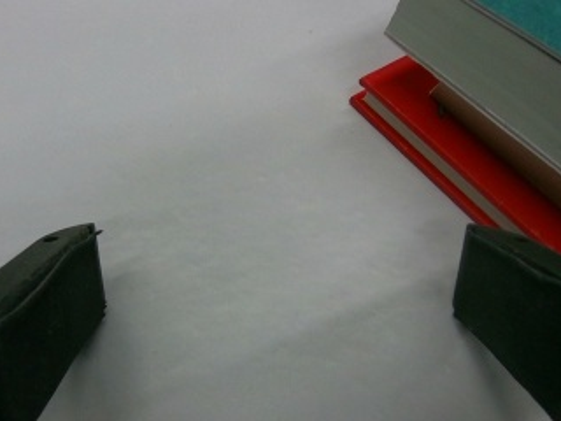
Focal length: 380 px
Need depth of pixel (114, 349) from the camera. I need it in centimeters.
Roughly 9.0 centimetres from the viewpoint.
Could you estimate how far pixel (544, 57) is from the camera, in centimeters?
Looks like 8.3 centimetres.
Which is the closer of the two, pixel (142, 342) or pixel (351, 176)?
Pixel (142, 342) is nearer.
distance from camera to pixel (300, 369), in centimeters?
Looks like 9.2 centimetres.
